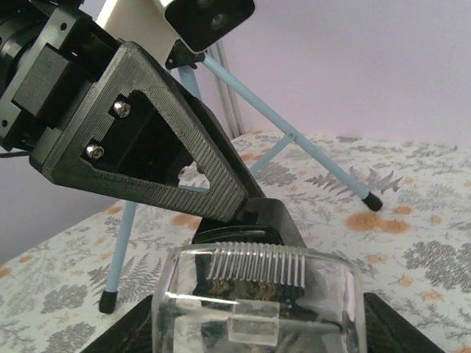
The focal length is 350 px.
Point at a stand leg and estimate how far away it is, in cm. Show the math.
Location: (370, 200)
Opposite edges: (205, 57), (379, 208)
Apparent size = √((379 − 205)² + (208 − 57)²) = 230 px
Physical size ≈ 29.8 cm
Distance from the camera = focal length × physical size / apparent size = 350 × 29.8 / 230 = 45.3 cm
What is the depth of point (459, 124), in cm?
56.8
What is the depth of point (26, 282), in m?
0.511
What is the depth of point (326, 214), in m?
0.493
